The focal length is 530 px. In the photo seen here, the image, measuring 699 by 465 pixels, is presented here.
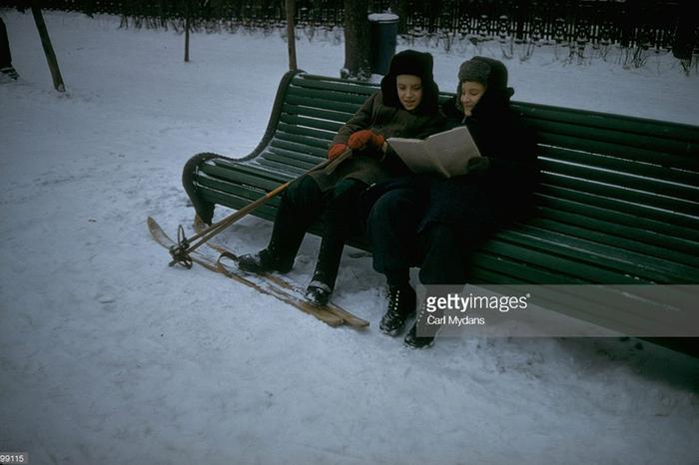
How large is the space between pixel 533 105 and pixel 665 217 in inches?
39.0

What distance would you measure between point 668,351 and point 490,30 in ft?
39.2

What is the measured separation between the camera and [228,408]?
7.78 ft

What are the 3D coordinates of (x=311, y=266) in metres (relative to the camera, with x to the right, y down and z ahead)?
(-0.26, 0.23, 3.62)

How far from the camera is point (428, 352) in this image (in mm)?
2758

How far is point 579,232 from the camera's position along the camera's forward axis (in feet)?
9.63

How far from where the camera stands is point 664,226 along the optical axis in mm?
2781

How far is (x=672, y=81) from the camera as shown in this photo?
8.86 metres

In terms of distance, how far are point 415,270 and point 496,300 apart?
2.70 feet

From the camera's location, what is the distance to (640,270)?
2361 mm

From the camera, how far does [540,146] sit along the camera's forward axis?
127 inches

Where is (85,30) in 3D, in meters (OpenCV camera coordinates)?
(-8.30, -6.36, 16.80)

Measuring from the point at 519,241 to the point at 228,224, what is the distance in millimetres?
1825

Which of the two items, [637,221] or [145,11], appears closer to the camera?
[637,221]

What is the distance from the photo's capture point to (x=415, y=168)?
125 inches

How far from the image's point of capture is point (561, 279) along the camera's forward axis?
8.11ft

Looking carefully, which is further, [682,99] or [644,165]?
[682,99]

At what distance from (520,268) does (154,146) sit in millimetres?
4607

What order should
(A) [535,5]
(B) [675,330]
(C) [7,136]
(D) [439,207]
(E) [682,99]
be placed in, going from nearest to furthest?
(B) [675,330] < (D) [439,207] < (C) [7,136] < (E) [682,99] < (A) [535,5]

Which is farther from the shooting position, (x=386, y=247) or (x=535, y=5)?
(x=535, y=5)

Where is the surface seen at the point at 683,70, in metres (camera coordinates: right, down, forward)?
(6.00, -2.91, 9.59)

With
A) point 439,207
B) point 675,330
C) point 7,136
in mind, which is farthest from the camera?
point 7,136

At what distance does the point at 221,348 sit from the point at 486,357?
137 centimetres
